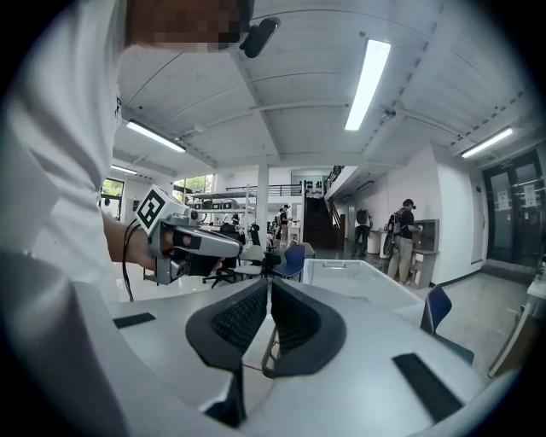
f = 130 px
**Question:** How much is the distance from the surface at (248, 154) to the point at (354, 276), in metres?
**Answer:** 3.22 meters.

**Question:** Report the point-to-point distance between the surface at (285, 142) and the surface at (239, 161). (in metres)
**Answer:** 1.38 meters.

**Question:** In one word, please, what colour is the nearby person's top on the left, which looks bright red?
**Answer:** White

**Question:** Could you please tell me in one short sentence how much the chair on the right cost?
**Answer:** I can't tell the chair's price from the photo.

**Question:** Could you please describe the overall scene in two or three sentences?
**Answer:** This is a wide, fisheye view of a bright indoor workspace with white walls, long ceiling lights and a staircase at the back. Dark gripper fingers are in the foreground, and a person in a white top stands close by on the left, near a device with a black-and-white marker. Several other people are in the background, along with chairs and shelving.

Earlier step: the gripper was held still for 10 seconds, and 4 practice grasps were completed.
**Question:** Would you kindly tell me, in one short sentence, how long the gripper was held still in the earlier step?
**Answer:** The gripper was held still for 10 seconds.

**Question:** does the surface at (157, 170) sit further than 2 meters away from the lens
**Answer:** Yes.

